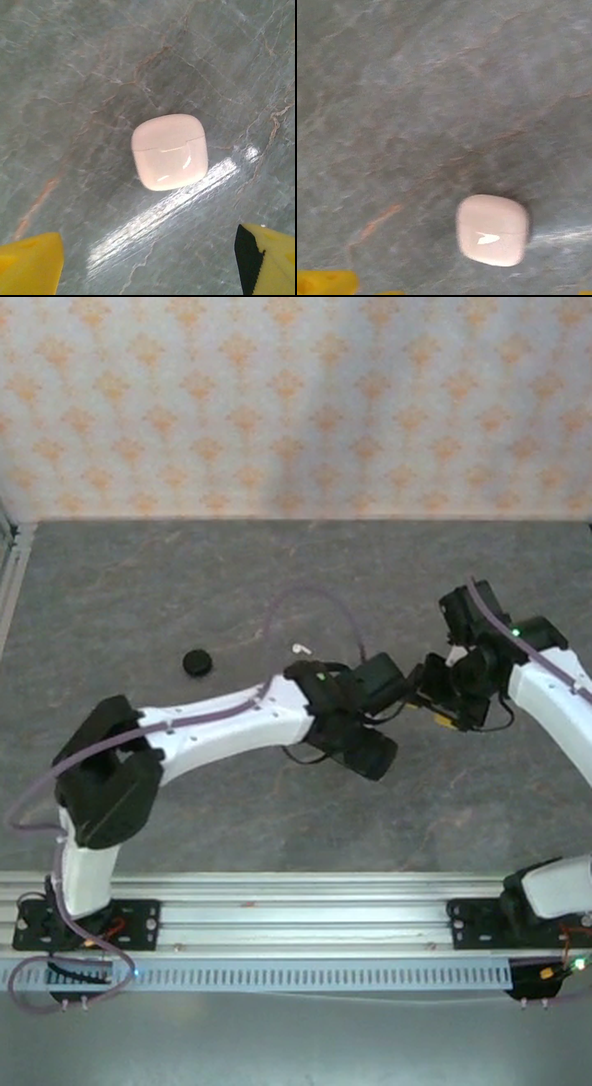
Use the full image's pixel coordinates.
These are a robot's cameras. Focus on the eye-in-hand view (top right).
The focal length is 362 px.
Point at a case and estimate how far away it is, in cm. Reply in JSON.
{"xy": [491, 229], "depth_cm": 22.2}
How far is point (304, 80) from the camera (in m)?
0.258
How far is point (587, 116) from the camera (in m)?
0.197
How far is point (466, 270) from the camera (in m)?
0.264
